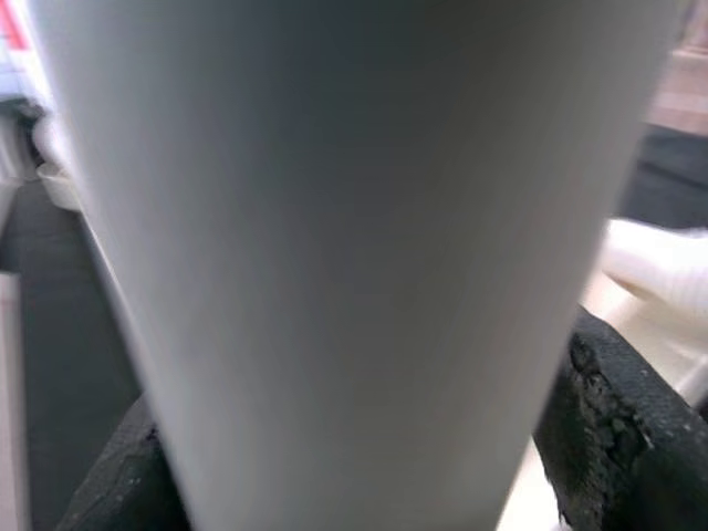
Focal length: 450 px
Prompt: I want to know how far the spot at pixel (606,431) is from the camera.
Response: 6.1 centimetres

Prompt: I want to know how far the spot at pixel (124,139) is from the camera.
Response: 5.0 centimetres

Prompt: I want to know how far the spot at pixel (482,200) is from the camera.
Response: 4.6 centimetres

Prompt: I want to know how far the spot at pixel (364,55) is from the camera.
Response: 4.2 centimetres

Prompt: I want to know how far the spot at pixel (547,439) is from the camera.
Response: 7.0 centimetres

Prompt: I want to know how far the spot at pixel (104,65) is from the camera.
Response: 4.7 centimetres

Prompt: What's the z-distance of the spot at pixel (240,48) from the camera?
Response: 4.4 centimetres

